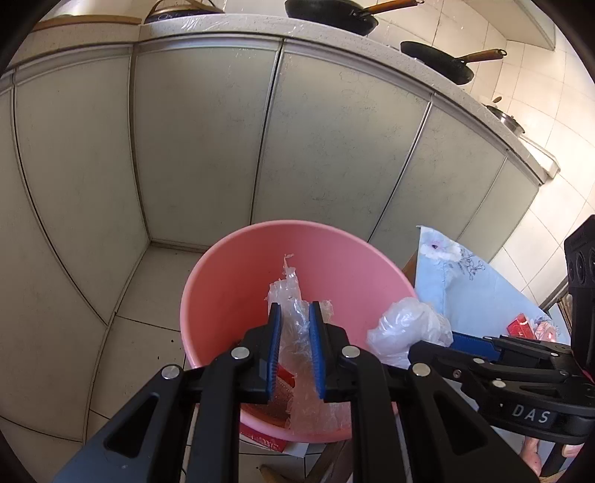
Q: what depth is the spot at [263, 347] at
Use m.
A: 0.080 metres
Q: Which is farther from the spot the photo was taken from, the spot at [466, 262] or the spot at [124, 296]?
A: The spot at [124, 296]
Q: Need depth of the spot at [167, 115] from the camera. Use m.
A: 0.434 metres
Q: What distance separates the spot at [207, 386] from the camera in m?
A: 0.057 metres
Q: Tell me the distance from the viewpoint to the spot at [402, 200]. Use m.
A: 0.640 metres
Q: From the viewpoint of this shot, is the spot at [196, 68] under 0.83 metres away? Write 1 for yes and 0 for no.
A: 1
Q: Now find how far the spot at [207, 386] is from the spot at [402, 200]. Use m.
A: 0.712 metres
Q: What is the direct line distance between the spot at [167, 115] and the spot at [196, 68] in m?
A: 0.141 metres
